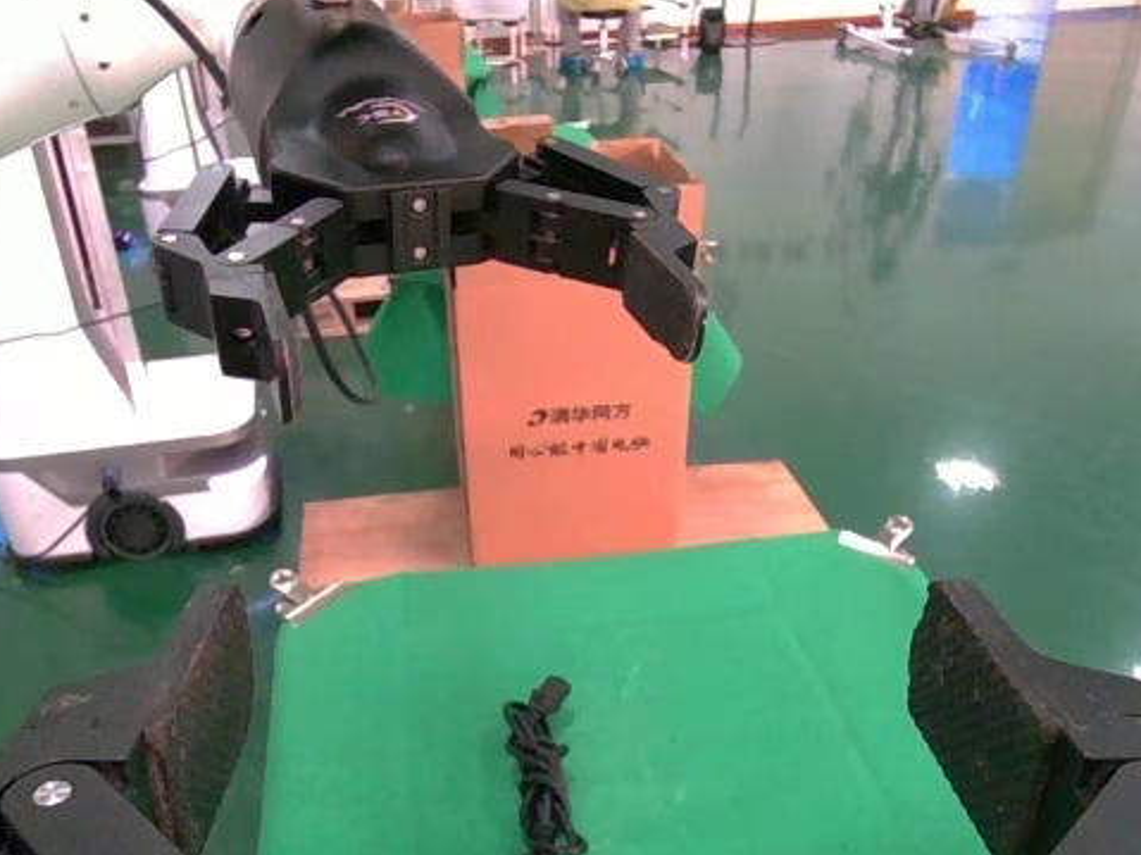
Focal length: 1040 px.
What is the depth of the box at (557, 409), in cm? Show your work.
Physical size: about 39.5 cm
Edge pixels: (460, 417), (688, 399)
Size in pixels = sqrt((688 - 460)^2 + (417 - 399)^2) = 229 px
Distance from the camera = focal length * physical size / size in pixels = 1040 * 39.5 / 229 = 179.4 cm
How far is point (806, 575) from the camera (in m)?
0.976
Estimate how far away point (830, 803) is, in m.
0.749
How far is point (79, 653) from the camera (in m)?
2.040
